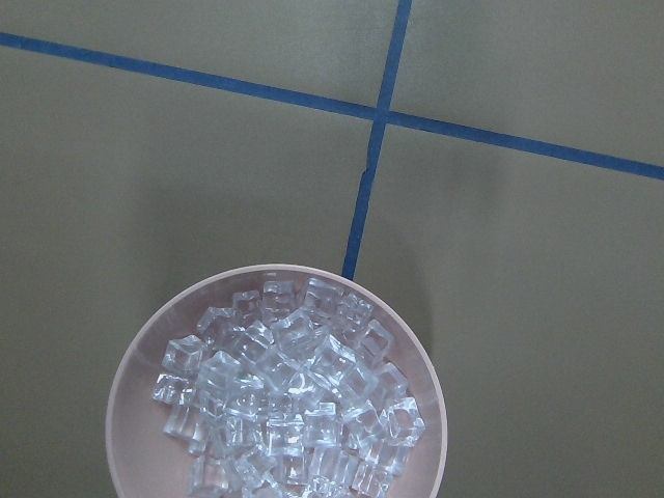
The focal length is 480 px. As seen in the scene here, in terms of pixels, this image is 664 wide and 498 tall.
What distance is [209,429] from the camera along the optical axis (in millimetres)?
332

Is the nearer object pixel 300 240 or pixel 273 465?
pixel 273 465

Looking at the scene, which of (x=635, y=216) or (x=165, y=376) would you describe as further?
(x=635, y=216)

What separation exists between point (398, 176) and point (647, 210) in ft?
0.646

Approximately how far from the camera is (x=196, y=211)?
0.378 meters

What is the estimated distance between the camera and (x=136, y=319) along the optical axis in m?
0.379

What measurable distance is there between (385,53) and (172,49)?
0.547 ft

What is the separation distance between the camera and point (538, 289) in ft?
1.235

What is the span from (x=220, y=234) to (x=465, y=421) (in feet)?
0.795

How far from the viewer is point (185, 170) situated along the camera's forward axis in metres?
0.377

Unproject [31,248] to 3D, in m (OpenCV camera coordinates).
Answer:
(-0.239, 0.001, 0.379)

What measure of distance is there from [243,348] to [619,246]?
0.979 feet

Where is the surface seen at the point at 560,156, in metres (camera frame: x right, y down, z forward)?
(0.178, -0.071, 0.375)

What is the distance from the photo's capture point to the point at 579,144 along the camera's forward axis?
0.375m

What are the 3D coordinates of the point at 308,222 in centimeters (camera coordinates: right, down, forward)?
(-1.9, -2.0, 37.7)

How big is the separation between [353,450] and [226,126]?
257 millimetres

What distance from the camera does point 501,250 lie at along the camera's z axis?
0.376m

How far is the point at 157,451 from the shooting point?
0.325 m

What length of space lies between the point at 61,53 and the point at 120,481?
12.56 inches

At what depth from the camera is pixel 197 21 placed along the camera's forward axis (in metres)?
0.376

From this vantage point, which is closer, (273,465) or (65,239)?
(273,465)
